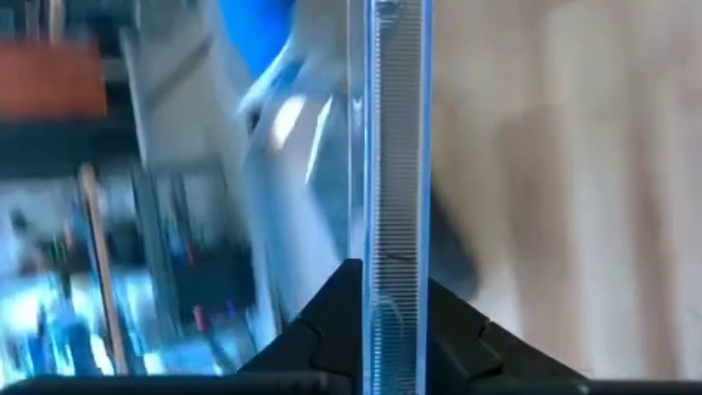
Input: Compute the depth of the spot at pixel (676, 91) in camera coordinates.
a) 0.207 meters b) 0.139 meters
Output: a) 0.207 meters
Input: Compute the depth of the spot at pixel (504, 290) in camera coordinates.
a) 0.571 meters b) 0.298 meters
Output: b) 0.298 meters
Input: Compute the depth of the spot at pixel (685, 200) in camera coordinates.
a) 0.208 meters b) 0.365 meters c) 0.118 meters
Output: a) 0.208 meters
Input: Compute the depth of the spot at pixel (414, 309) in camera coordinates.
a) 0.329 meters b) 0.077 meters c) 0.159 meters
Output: b) 0.077 meters
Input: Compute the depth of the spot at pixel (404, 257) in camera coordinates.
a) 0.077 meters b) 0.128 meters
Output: a) 0.077 meters
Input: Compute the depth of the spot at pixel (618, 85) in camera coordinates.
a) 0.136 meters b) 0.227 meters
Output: b) 0.227 meters
